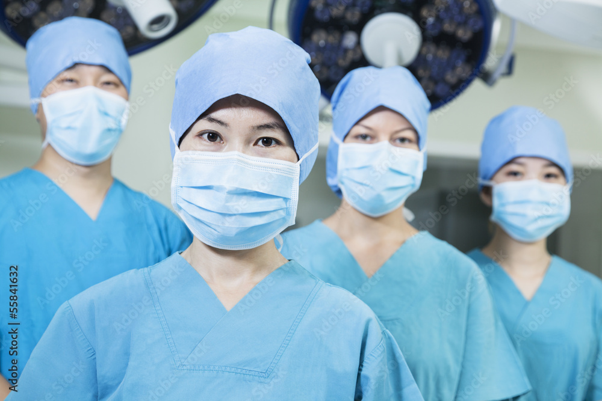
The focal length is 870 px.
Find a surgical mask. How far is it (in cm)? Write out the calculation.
Location: (235, 196)
Edges: (171, 190), (297, 202)
Apparent size = √((297 - 171)² + (202 - 190)²) = 127 px
Real size ≈ 15.3 cm
Depth = focal length × real size / apparent size = 870 × 15.3 / 127 = 104.8 cm
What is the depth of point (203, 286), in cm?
108.8
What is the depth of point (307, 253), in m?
1.402
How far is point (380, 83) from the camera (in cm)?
142.5
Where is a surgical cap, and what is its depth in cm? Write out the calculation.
Location: (254, 80)
Edges: (179, 68), (319, 98)
Apparent size = √((319 - 179)² + (98 - 68)²) = 143 px
Real size ≈ 17.7 cm
Depth = focal length × real size / apparent size = 870 × 17.7 / 143 = 107.7 cm
